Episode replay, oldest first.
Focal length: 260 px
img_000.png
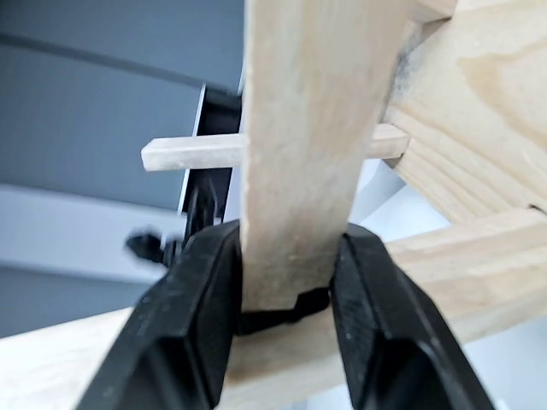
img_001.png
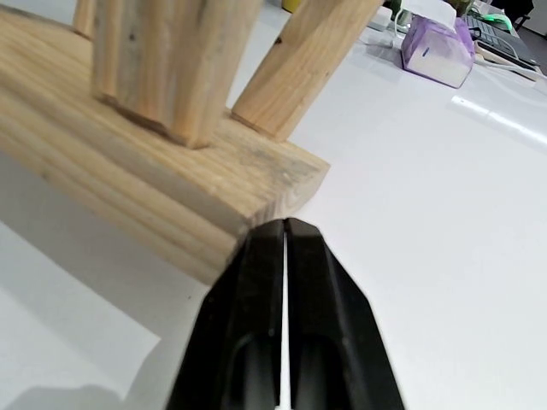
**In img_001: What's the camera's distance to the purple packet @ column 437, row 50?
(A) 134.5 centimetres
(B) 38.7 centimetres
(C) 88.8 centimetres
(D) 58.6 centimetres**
B

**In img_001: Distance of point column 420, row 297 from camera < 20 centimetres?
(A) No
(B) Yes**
B

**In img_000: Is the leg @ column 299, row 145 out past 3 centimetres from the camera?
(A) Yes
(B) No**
A

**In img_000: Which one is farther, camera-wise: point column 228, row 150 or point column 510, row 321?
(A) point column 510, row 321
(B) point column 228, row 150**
B

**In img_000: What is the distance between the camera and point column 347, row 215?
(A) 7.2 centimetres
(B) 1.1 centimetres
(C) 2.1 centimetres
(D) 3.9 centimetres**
A

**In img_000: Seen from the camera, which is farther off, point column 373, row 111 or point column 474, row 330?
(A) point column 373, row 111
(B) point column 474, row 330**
B

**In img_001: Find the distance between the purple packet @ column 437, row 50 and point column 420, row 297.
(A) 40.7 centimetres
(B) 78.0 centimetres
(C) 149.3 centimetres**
A

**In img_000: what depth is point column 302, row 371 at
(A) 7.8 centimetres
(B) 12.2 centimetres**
A

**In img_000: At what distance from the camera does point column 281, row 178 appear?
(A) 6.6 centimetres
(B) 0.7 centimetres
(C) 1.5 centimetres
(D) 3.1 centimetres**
A

